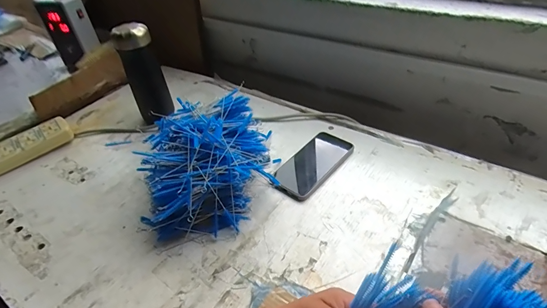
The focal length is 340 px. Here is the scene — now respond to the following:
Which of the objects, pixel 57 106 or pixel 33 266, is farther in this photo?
pixel 57 106

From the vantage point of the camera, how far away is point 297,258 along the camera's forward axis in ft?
1.565

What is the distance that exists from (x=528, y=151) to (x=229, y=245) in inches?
22.94

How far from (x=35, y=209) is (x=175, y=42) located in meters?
0.737

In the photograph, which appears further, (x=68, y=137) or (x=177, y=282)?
(x=68, y=137)

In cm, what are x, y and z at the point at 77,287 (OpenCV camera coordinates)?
(-27.3, 18.5, 47.2)

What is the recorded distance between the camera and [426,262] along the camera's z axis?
447 millimetres

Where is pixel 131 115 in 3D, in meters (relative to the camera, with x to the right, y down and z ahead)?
(-0.329, -0.088, 0.787)

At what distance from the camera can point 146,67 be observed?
68.1 centimetres

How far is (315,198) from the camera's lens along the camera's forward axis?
558 millimetres

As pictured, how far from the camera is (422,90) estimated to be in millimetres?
701

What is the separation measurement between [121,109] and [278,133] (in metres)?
0.414

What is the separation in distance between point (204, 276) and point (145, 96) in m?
0.439

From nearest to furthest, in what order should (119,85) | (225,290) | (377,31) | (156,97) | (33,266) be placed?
(225,290) → (33,266) → (377,31) → (156,97) → (119,85)

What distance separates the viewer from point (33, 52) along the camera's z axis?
1.081 metres

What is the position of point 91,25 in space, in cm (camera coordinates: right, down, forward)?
(-49.4, -34.8, 91.9)

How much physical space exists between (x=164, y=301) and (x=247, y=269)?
0.115 metres

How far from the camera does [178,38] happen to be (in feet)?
3.758

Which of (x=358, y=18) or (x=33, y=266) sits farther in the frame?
(x=358, y=18)

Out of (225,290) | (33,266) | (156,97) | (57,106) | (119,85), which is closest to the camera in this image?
(225,290)

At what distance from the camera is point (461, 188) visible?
21.69 inches

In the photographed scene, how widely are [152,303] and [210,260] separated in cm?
9.0

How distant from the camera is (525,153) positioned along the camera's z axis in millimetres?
647
